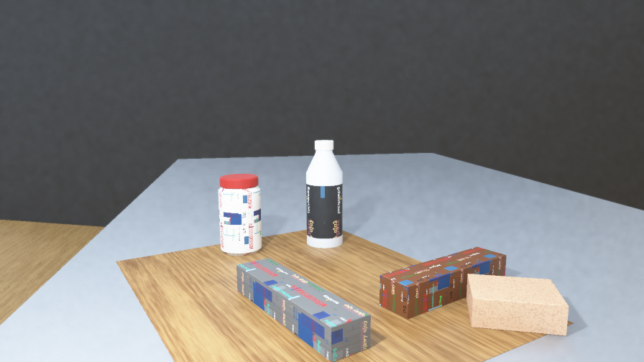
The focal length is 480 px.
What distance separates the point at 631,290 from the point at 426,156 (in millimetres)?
1394

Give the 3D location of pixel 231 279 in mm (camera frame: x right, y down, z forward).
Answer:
(-119, 128, 629)

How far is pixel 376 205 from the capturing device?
3.480 feet

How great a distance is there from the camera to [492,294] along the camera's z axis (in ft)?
1.62

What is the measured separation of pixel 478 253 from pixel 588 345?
174 mm

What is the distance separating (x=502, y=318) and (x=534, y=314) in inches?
1.21

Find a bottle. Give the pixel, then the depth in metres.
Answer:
(324, 198), 0.745 metres

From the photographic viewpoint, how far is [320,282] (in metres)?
0.61

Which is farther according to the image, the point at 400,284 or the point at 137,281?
the point at 137,281

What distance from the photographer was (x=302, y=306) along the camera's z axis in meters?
0.46

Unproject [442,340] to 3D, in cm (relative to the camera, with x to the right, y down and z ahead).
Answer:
(11.7, 15.4, 46.6)

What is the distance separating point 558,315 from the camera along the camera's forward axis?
47.0 cm

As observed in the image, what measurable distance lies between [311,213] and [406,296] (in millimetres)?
281

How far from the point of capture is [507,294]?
0.49m

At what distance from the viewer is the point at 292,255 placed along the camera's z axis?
72.3 cm

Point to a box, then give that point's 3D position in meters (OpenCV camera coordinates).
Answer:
[436, 281], at (0.126, 0.111, 0.529)

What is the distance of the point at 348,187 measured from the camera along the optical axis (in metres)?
1.28

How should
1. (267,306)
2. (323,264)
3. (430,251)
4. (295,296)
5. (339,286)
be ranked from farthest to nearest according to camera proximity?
(430,251)
(323,264)
(339,286)
(267,306)
(295,296)

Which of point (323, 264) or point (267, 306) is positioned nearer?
point (267, 306)
